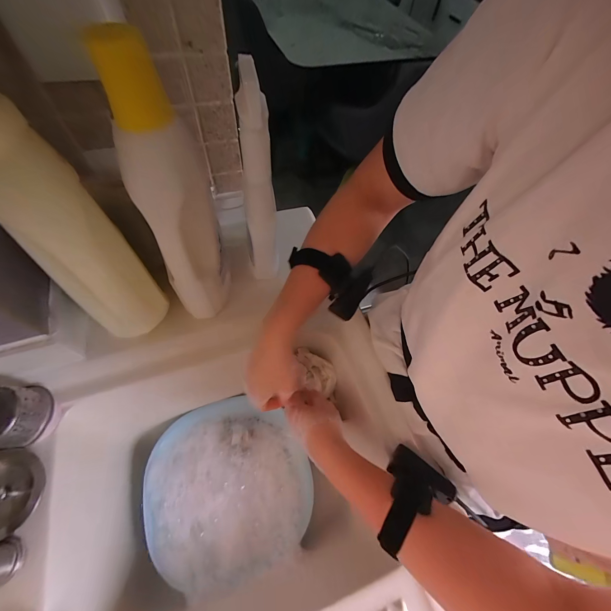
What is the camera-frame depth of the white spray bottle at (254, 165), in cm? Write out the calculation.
Opposite edges: (246, 55), (266, 278)
True size across the view ≈ 28.6 cm
Size in the image = sqrt((266 - 246)^2 + (278 - 55)^2) = 224 px
Focal length ≈ 290 px
Distance from the camera = focal length * true size / size in the image = 290 * 28.6 / 224 = 37.0 cm
